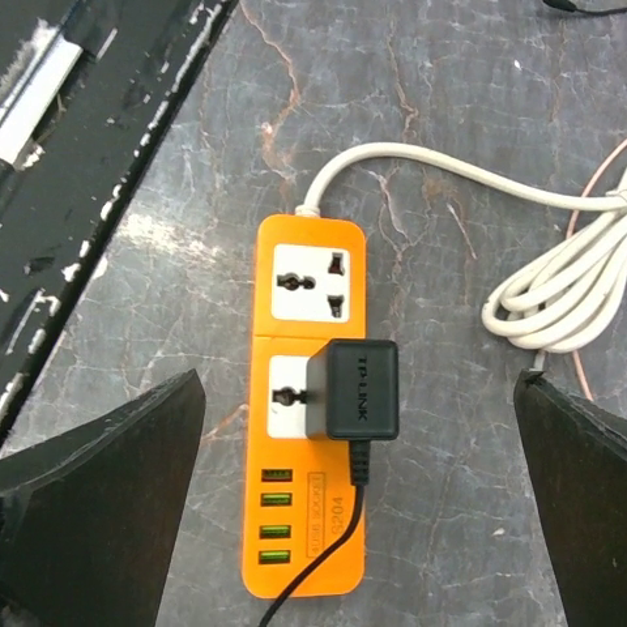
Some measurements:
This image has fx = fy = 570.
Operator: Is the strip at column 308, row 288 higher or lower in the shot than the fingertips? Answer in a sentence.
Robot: In the shot, the strip at column 308, row 288 appears higher than the fingertips.
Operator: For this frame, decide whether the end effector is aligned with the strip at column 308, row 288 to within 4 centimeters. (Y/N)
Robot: N
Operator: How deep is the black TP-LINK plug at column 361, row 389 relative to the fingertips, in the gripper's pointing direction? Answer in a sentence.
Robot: Along where the gripper points, the separation between its tips and the black TP-LINK plug at column 361, row 389 is 2.1 centimeters.
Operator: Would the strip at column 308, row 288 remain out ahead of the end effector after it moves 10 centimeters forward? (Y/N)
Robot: N
